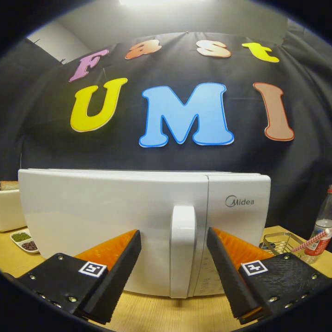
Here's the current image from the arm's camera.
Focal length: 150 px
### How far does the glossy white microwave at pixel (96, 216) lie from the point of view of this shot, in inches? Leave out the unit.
5.8

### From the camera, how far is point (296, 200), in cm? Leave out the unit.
41.1

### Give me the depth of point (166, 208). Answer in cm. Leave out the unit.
14.1

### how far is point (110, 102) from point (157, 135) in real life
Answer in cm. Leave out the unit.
29.8

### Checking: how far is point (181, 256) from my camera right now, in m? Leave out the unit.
0.107

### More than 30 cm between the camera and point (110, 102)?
yes

